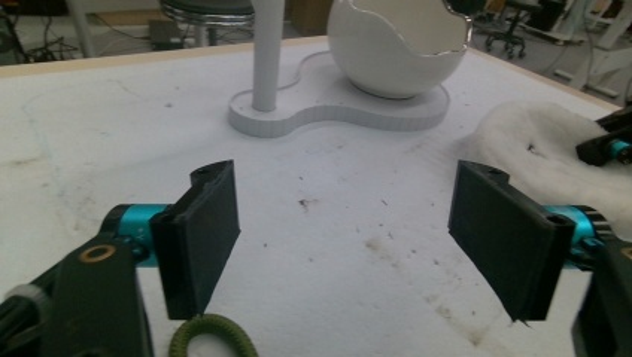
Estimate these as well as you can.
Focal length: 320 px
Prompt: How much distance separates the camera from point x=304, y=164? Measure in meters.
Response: 0.243 meters

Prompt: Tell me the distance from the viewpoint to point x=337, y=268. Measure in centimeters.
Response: 17.6 centimeters

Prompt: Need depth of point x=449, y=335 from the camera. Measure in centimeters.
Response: 15.7 centimeters

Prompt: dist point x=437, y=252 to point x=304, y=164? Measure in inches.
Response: 4.3 inches

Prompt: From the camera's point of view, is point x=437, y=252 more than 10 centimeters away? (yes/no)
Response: yes

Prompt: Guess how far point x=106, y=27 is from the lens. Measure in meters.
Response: 2.029 meters

